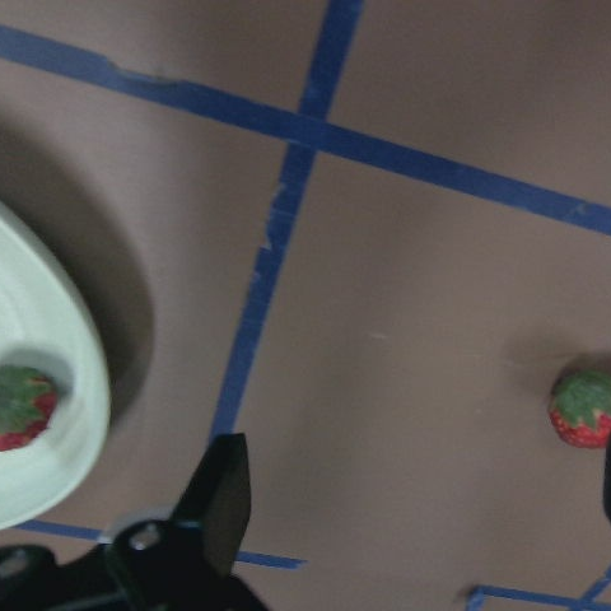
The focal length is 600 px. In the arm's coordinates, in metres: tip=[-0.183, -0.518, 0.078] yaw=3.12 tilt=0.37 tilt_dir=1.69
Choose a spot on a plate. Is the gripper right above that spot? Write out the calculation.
Plate: pixel (28, 317)
Where the gripper would land: (403, 291)
Error right in the picture ~ -0.138 m
Error up in the picture ~ 0.001 m
Picture right, in the arm's axes = (cos(yaw), sin(yaw)) = (cos(3.12), sin(3.12)) = (-1.000, 0.022)
Picture up, in the arm's axes = (-sin(yaw), cos(yaw)) = (-0.022, -1.000)
Move = error right * picture right + error up * picture up = -0.138 * (-1.000, 0.022) + 0.001 * (-0.022, -1.000) = (0.138, -0.004) m
Target = tip + move = (-0.183, -0.518) + (0.138, -0.004) = (-0.045, -0.522) m
Distance to move = sqrt(0.138**2 + (-0.004)**2) = 0.138 m
Lined up (within 0.02 m)? 0.138 >= 0.02, so no
